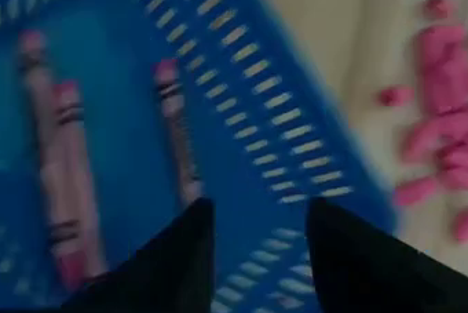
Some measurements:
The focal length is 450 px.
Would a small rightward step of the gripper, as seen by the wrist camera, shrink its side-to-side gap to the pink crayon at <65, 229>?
no

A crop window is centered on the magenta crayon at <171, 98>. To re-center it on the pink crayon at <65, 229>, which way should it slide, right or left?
left

